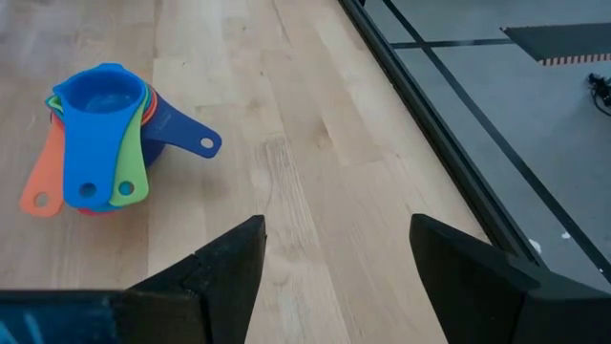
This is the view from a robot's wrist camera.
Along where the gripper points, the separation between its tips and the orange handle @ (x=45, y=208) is 9.2 centimetres.
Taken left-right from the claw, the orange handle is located 18.9 centimetres to the left.
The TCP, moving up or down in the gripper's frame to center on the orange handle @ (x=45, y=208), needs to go 4.0 centimetres down.
